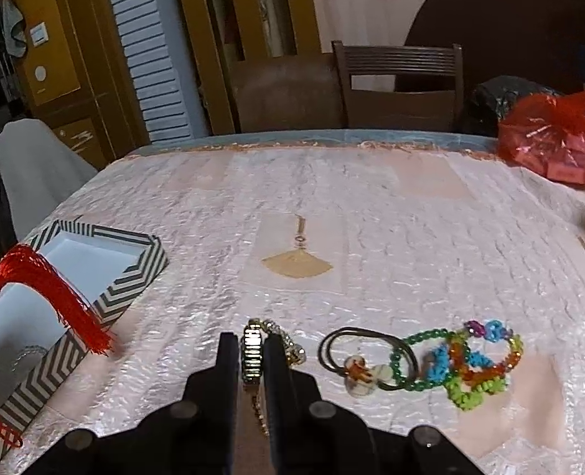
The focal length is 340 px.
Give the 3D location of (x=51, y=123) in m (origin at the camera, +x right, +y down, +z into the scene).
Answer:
(-0.982, -0.501, 1.097)

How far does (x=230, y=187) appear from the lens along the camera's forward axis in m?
0.51

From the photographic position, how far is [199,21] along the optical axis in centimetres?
94.0

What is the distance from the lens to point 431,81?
3.046 ft

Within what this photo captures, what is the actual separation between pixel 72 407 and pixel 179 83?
3.780 feet

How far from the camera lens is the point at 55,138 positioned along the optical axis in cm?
83.8

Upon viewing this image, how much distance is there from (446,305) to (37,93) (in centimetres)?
153.6

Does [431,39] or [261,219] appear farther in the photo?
[431,39]

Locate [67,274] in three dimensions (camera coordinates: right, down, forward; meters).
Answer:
(-0.288, 0.045, 0.366)

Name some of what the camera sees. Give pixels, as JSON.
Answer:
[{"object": "gold link bracelet", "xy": [252, 357]}]

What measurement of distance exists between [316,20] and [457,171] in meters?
0.73

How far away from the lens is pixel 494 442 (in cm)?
17.3

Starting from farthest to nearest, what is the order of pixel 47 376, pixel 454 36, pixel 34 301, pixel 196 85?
pixel 196 85 > pixel 454 36 > pixel 34 301 > pixel 47 376

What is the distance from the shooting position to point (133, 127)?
3.853 ft

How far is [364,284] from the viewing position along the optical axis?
315mm

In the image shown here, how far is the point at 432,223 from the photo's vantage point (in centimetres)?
38.2

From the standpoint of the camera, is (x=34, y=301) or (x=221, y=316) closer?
(x=221, y=316)

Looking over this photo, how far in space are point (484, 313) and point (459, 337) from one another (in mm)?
54
